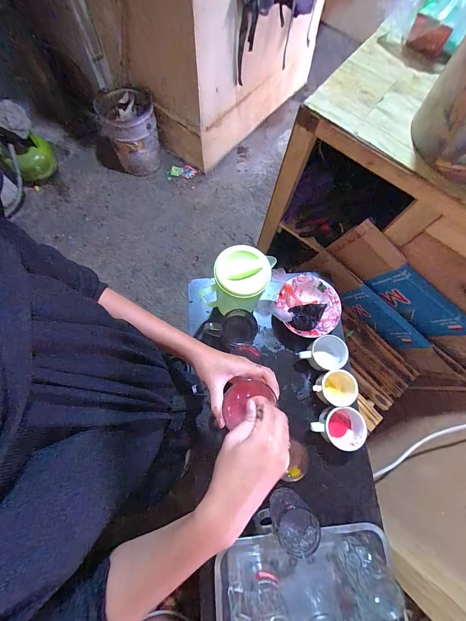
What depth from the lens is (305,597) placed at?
20.98 inches

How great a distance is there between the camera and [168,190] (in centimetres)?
162.7

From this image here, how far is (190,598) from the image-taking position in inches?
34.26

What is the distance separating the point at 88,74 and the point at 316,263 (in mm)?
1590

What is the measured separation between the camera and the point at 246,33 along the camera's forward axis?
1.06 m

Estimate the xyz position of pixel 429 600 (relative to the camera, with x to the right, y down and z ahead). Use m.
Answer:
(0.380, 0.561, 0.510)

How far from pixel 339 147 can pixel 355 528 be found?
0.76m

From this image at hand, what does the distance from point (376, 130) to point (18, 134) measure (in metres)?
1.66

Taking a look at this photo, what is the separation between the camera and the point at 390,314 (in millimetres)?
731

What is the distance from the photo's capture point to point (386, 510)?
722 mm

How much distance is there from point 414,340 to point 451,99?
0.55 m

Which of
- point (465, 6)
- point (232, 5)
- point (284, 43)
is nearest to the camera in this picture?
point (465, 6)

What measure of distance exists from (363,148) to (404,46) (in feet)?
0.98

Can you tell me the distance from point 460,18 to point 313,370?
732 millimetres

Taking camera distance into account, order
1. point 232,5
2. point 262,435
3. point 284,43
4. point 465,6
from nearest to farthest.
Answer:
1. point 262,435
2. point 465,6
3. point 232,5
4. point 284,43

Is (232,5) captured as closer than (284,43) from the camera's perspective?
Yes

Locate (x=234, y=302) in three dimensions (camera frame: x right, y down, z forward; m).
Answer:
(0.004, -0.021, 0.642)

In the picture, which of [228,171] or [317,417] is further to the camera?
[228,171]

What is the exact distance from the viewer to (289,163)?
24.04 inches

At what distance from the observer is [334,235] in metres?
0.77

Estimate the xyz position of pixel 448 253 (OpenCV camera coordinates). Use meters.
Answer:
(0.436, -0.116, 0.534)

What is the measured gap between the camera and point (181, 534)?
24.5 cm
